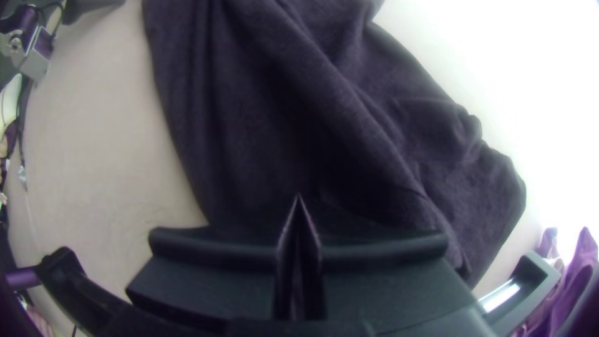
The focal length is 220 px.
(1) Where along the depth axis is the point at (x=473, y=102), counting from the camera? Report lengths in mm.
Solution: 176 mm
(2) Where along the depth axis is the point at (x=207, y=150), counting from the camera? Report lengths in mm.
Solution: 130 mm
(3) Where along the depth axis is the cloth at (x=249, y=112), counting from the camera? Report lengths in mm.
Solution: 132 mm
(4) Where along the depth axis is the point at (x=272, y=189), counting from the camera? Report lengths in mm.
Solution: 123 mm
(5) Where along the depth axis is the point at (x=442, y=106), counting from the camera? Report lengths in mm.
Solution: 142 mm
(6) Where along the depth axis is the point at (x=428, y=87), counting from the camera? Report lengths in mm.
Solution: 158 mm
